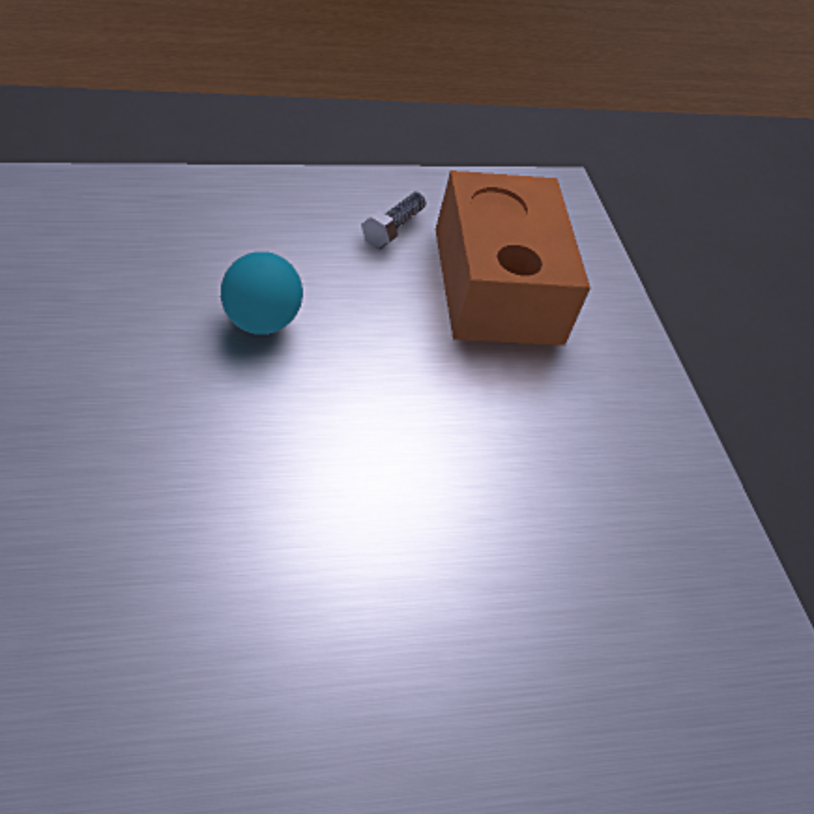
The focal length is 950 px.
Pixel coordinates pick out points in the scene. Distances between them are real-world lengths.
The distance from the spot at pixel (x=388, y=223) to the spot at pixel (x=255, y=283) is 110 mm.
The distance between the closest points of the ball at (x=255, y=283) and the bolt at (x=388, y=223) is 71 mm.
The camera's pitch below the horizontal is 50 degrees.
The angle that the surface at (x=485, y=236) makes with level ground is 0 degrees.
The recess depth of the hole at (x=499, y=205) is 3 mm.
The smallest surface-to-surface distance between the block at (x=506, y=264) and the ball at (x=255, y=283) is 84 mm.
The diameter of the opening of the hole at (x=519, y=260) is 24 mm.
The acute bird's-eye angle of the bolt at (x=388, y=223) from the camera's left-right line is 54 degrees.
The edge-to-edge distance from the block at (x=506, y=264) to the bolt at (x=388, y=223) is 11 mm.
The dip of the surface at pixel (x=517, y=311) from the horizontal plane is 90 degrees.
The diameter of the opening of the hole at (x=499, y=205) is 32 mm.
